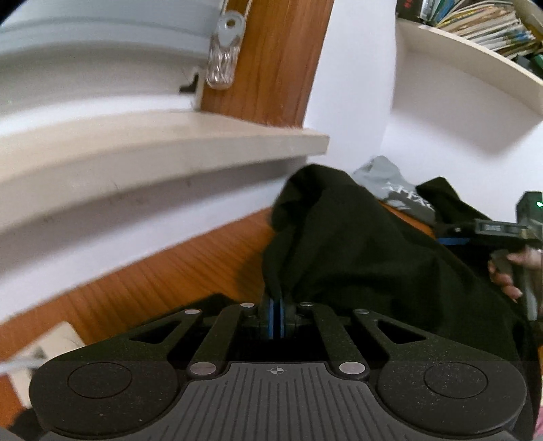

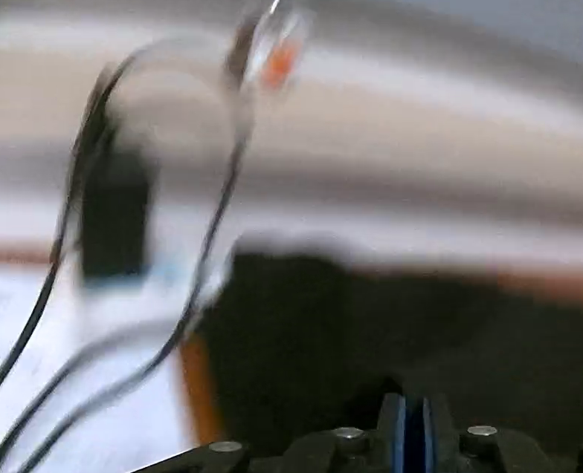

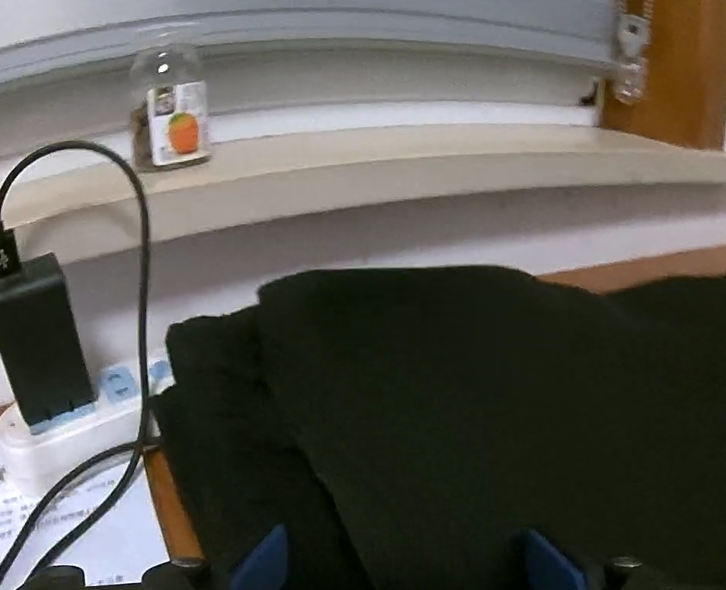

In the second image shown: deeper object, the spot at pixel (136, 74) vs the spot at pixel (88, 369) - the spot at pixel (136, 74)
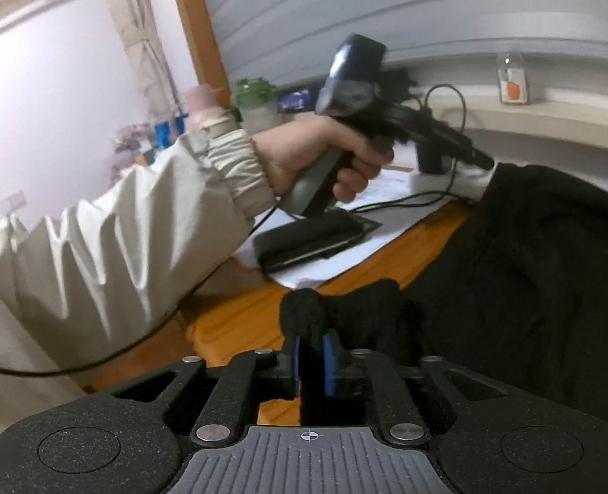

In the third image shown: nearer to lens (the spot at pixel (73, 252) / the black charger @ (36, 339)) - the black charger @ (36, 339)
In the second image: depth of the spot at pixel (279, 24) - 317 millimeters
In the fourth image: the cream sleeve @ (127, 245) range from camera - 272 millimeters
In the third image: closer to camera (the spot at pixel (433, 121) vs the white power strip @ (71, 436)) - the white power strip @ (71, 436)
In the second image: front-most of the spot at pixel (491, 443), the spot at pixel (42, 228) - the spot at pixel (491, 443)
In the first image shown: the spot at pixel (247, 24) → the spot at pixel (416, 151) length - 705 millimeters
